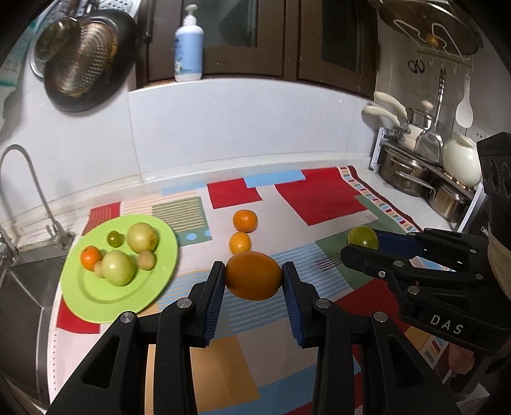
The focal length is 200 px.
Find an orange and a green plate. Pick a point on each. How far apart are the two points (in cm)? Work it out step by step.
Orange: pixel (252, 275), depth ≈ 10.5 cm
Green plate: pixel (118, 300), depth ≈ 19.6 cm
Difference across the image ≈ 19.3 cm
Depth difference = 19.6 − 10.5 = 9.1 cm
Distance = √(difference across the image² + depth difference²) = √(19.3² + 9.1²) = 21.3 cm
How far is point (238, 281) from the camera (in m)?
0.105
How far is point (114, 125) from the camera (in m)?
0.290
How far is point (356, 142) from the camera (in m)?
0.538
